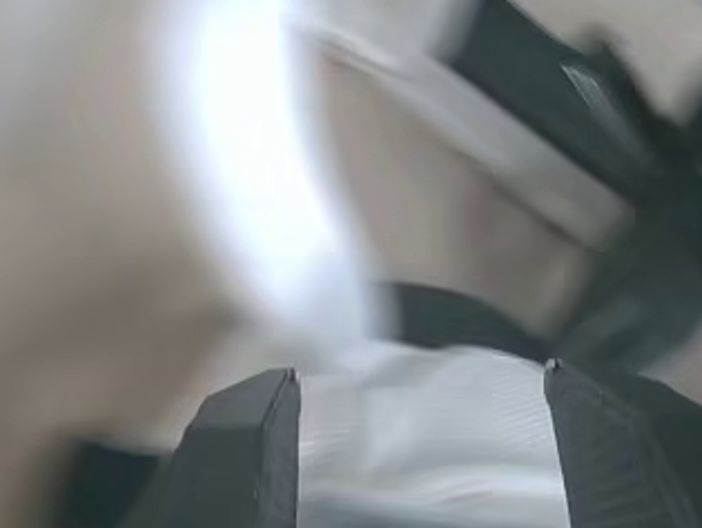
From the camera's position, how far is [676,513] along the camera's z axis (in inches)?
2.58

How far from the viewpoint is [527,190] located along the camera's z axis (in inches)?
12.07

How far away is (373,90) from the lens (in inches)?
12.28

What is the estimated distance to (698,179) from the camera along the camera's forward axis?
23.5 cm

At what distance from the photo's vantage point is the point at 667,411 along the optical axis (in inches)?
3.04

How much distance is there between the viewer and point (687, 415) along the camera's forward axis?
76mm

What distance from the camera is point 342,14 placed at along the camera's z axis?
0.986 ft

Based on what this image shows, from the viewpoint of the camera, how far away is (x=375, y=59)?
304 millimetres

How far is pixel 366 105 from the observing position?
306mm
